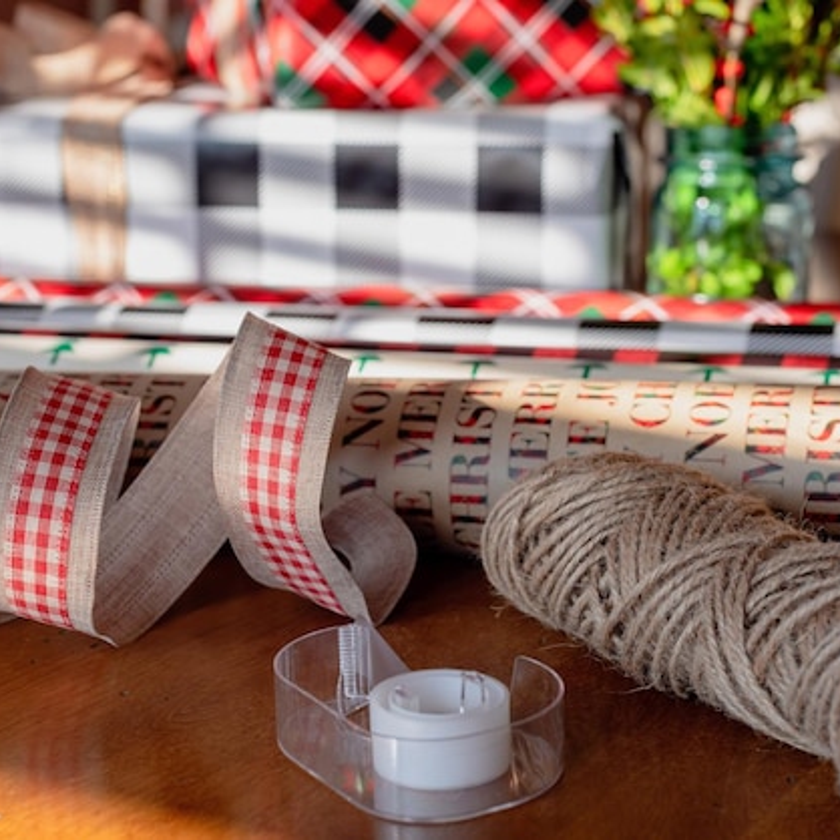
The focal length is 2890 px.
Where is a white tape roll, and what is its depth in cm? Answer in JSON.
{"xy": [441, 730], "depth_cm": 75.9}
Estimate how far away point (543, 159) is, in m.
1.250
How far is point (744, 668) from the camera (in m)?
0.774
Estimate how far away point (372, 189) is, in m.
1.274
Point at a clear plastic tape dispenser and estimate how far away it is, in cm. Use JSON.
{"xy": [416, 728], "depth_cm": 76.1}
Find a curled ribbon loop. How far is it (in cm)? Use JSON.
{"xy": [89, 509], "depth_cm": 85.6}
